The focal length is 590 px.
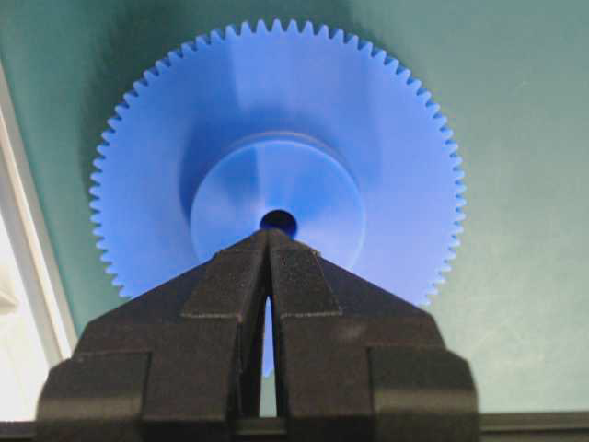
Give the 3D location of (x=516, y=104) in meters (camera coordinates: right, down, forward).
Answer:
(0.083, -0.040, 0.207)

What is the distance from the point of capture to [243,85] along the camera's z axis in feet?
0.630

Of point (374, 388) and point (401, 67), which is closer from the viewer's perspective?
point (374, 388)

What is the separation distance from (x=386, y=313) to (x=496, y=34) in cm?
14.1

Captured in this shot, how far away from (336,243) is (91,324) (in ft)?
0.375

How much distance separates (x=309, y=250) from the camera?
13.8 cm

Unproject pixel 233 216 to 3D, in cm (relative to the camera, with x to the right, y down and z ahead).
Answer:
(-1.7, 0.0, 19.6)

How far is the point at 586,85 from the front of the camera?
205 millimetres

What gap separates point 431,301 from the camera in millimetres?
233

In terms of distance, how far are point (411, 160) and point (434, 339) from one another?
12.1 centimetres

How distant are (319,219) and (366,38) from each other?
0.210ft

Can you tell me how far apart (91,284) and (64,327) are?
1.9 cm

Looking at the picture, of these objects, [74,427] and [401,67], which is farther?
[401,67]

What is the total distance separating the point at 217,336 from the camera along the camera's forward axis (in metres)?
0.095

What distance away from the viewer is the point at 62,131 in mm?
209

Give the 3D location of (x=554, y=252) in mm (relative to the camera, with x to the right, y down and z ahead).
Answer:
(105, 14, 227)

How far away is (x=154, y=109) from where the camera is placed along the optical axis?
19.4cm

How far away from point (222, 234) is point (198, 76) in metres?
0.053

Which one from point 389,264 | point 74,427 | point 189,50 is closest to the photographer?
point 74,427

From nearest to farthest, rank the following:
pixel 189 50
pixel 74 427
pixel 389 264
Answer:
pixel 74 427
pixel 189 50
pixel 389 264

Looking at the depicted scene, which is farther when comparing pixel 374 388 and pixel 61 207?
pixel 61 207

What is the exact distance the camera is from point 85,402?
76mm

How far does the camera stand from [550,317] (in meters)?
0.236
